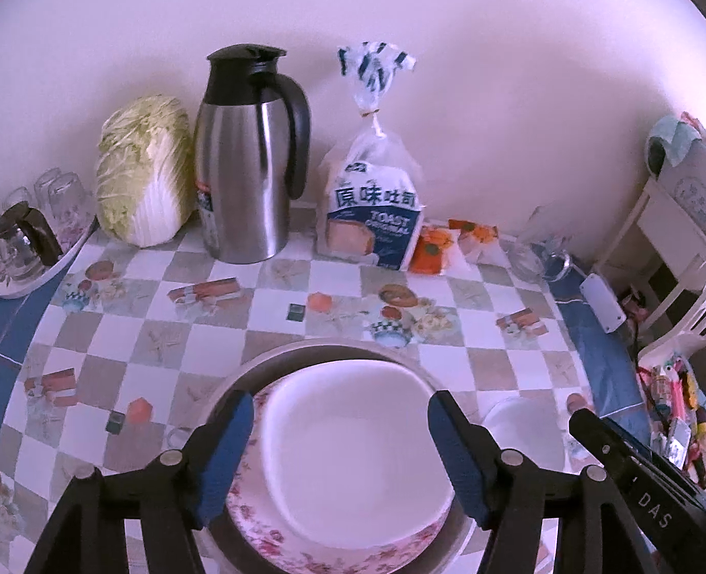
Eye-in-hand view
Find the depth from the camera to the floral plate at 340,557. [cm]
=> Estimated at 17.1 cm.
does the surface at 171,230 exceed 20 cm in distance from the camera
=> yes
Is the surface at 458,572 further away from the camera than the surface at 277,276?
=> no
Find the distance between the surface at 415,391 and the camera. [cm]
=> Depth: 18.5 cm.
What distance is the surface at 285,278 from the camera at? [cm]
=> Somewhere near 40.2 cm.
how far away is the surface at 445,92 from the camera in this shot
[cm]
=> 39.3 cm or so.
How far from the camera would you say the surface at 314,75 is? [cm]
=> That's 37.4 cm.
